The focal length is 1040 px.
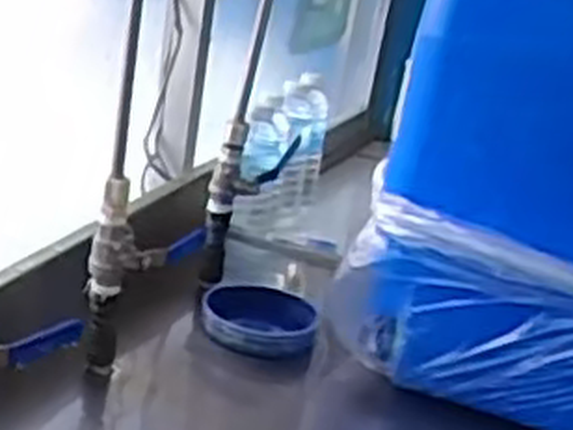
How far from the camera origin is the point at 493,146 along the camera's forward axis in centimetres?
96.5

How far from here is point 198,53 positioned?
1325mm

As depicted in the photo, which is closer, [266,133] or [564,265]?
[564,265]

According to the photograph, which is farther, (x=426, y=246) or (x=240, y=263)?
(x=240, y=263)

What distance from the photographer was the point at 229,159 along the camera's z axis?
1170 mm

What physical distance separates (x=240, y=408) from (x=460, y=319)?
0.763 feet

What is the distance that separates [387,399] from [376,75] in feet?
3.839

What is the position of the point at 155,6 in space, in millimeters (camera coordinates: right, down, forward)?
(-157, -247, 1258)

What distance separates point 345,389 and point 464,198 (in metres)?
0.243

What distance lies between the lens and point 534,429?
104.0cm

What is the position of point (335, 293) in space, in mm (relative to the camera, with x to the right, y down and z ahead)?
(46, 79, 1074)

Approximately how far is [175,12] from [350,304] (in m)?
0.441

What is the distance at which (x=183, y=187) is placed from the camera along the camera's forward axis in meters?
1.246

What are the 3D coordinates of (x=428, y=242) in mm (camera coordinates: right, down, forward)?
(124, 27, 996)

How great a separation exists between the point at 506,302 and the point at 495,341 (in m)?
0.042

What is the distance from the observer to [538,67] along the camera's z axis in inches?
37.52

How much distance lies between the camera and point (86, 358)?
3.257 ft

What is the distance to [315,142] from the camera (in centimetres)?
160.8

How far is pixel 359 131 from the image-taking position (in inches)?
76.19

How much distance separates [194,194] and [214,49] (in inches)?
8.29

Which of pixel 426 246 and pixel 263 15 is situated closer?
pixel 426 246
